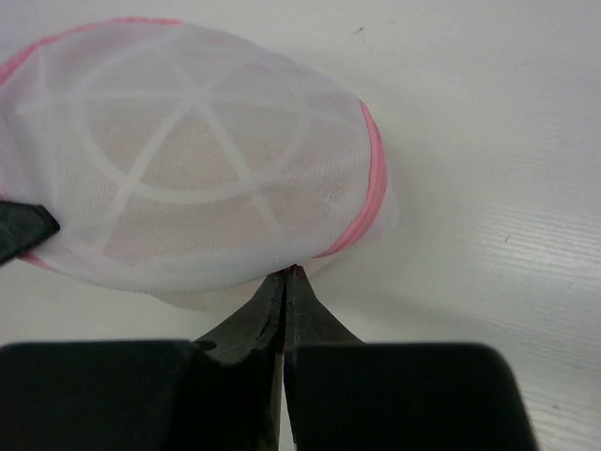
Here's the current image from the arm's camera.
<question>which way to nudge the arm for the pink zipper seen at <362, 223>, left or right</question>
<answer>right</answer>
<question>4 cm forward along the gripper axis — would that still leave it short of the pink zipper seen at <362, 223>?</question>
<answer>no</answer>
